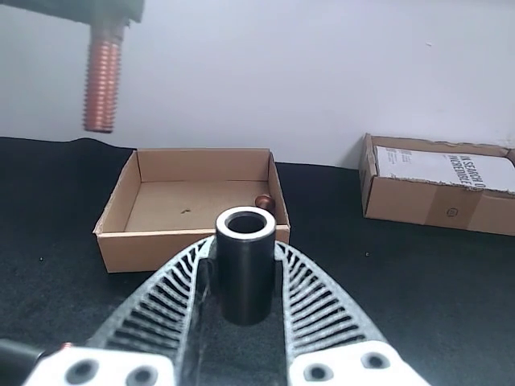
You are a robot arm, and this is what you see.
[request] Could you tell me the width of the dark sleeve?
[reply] About 2.1 cm.
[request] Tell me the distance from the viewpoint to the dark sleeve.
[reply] About 11.9 cm.
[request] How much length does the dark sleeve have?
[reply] About 4.2 cm.
